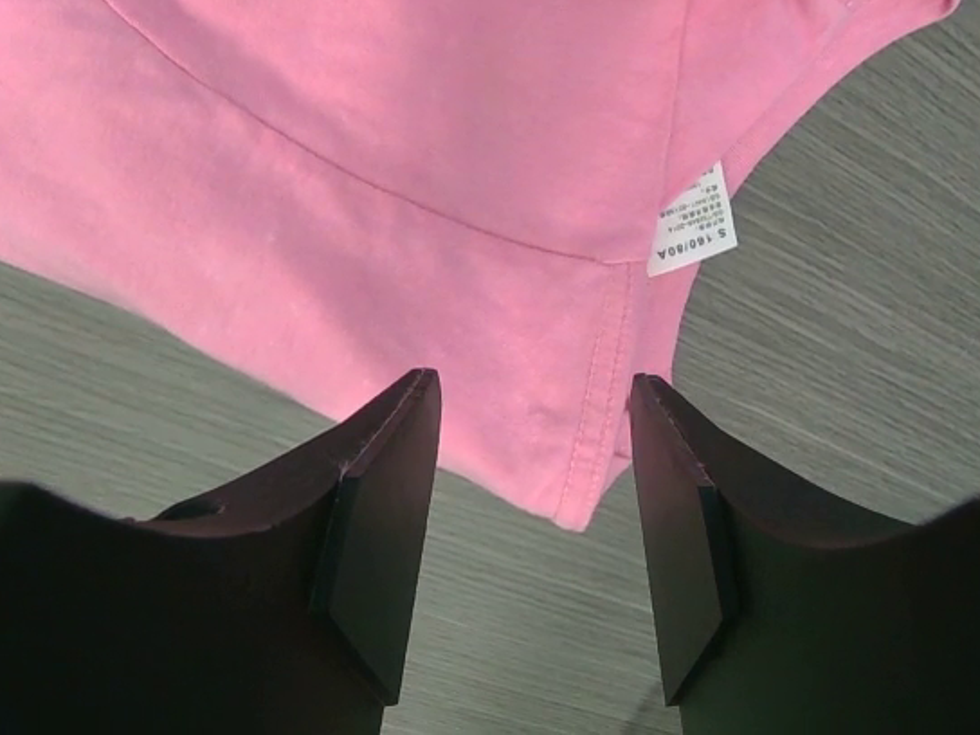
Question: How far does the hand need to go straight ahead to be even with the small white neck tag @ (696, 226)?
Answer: 7.6 cm

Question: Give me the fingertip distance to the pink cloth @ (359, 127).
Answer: 9.4 cm

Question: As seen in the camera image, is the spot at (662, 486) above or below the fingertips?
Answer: below

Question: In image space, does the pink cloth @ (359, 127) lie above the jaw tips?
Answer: yes

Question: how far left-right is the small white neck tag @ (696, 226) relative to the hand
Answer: right 4.9 cm

